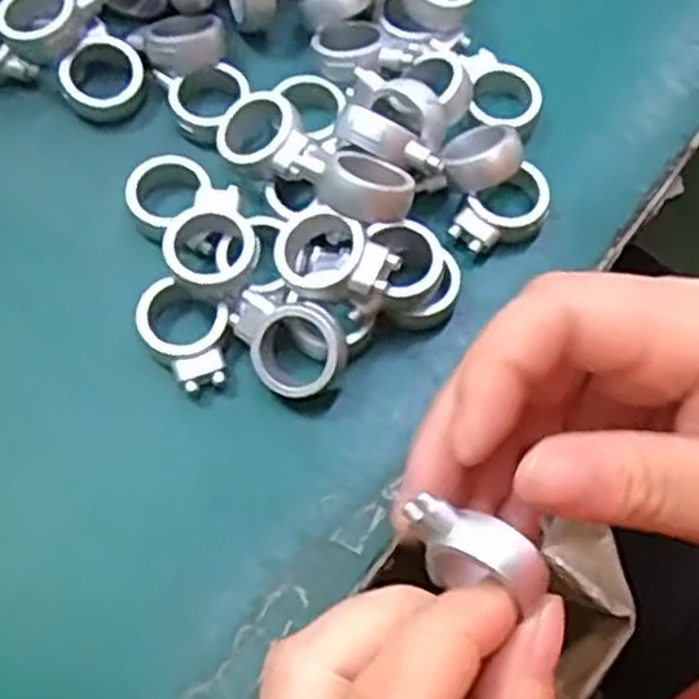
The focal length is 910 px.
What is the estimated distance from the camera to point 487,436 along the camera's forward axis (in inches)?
7.83

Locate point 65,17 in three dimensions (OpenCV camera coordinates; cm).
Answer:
(-8.9, -10.4, 28.7)

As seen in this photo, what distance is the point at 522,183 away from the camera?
290mm

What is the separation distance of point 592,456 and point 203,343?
11.4cm

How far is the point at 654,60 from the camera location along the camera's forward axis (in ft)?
1.037

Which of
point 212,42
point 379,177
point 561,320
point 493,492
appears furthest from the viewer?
point 212,42

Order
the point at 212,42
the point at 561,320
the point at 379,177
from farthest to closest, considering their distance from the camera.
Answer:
the point at 212,42
the point at 379,177
the point at 561,320

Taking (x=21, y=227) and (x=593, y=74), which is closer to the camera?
(x=21, y=227)

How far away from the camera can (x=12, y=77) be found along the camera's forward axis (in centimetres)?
29.7

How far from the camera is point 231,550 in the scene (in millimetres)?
244

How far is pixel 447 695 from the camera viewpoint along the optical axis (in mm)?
172

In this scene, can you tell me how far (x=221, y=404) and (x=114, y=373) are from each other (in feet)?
0.108

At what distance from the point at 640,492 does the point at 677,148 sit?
0.152 m

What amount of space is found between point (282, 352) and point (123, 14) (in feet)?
0.449

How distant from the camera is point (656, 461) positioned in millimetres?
198

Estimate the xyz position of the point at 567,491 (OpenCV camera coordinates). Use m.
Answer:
(0.047, 0.030, 0.195)

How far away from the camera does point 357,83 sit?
286 millimetres

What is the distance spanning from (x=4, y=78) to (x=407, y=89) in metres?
0.132

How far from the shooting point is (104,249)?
27.9cm

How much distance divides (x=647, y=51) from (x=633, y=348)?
0.168 m

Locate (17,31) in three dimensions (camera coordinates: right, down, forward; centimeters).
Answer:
(-10.2, -9.8, 28.1)

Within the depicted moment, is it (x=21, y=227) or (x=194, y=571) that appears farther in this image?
(x=21, y=227)

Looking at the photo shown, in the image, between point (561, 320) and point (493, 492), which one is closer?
point (561, 320)
